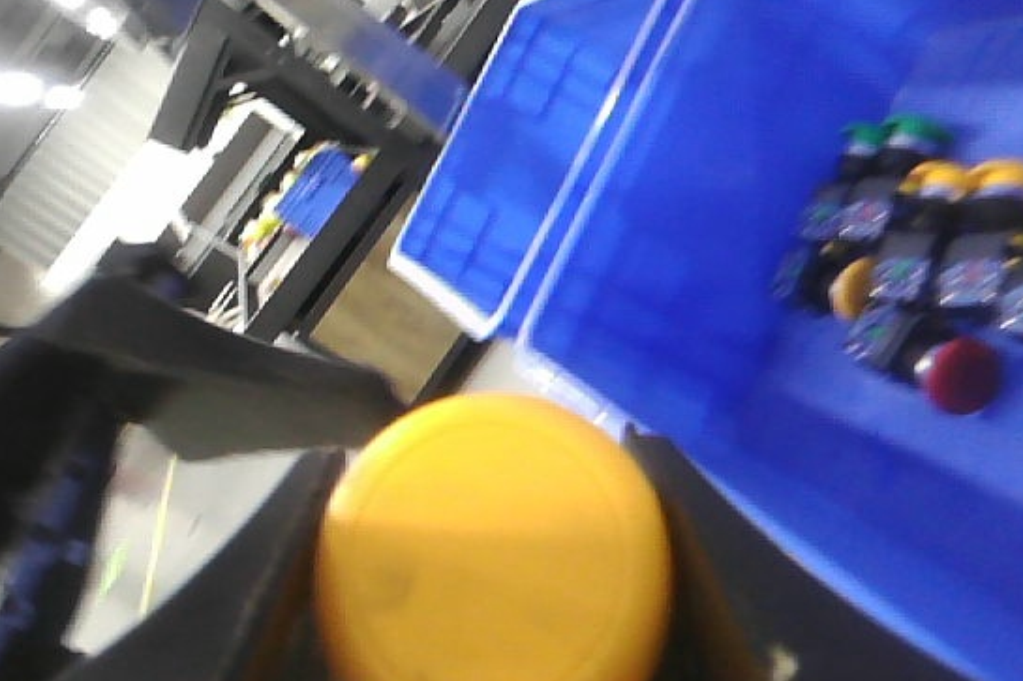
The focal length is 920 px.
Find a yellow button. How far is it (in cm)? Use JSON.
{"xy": [496, 571], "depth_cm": 9.6}
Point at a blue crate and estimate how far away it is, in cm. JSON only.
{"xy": [483, 233], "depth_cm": 100.5}
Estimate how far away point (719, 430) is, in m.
0.60
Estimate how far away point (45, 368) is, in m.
0.19
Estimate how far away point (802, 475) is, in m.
0.54
